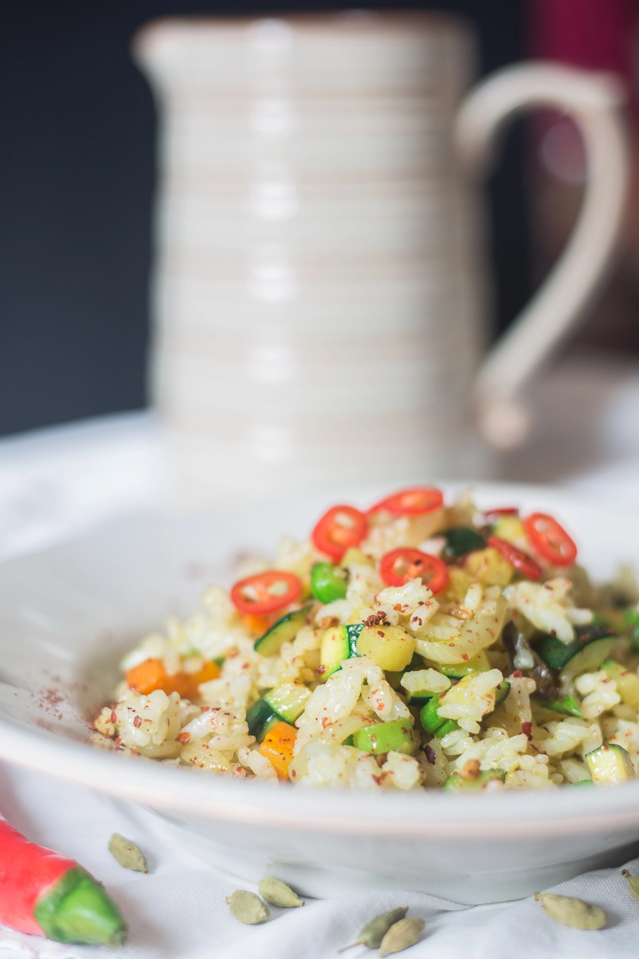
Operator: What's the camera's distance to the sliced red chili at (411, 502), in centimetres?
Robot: 38.6 cm.
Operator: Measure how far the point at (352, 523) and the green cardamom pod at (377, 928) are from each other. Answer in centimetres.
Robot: 10.8 cm.
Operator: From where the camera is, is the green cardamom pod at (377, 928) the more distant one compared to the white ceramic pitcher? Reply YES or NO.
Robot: NO.
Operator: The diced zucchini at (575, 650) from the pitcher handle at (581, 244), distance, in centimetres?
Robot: 19.2 cm.
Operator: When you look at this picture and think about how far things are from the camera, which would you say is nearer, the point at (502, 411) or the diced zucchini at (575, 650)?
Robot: The diced zucchini at (575, 650).
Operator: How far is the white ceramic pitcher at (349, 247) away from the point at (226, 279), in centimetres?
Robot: 4.1 cm.
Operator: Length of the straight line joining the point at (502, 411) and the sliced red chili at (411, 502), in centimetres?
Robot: 14.3 cm.
